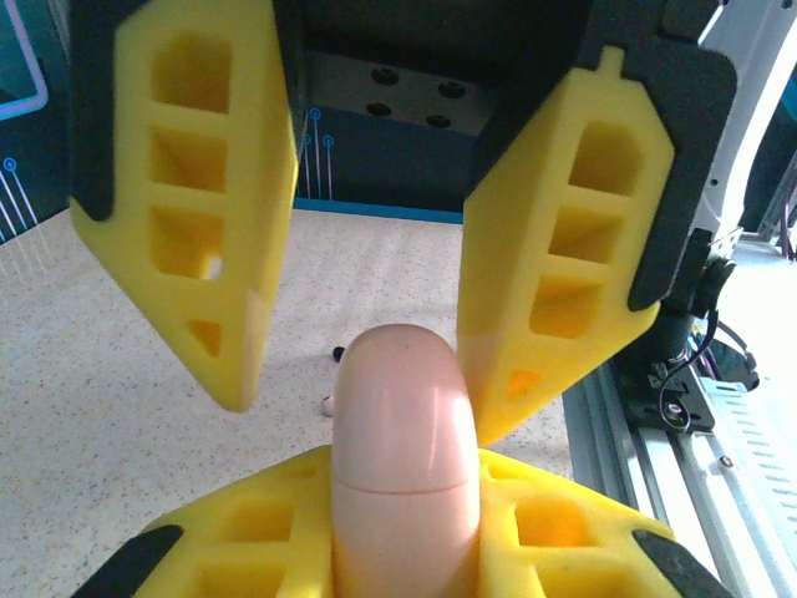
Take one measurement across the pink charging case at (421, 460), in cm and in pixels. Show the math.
Physical size ≈ 1.9 cm
Endpoints: (331, 460), (477, 460)
Size in pixels = 477 − 331 = 146 px
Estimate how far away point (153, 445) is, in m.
0.374
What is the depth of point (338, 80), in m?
0.113
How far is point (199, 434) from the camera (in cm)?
38.5
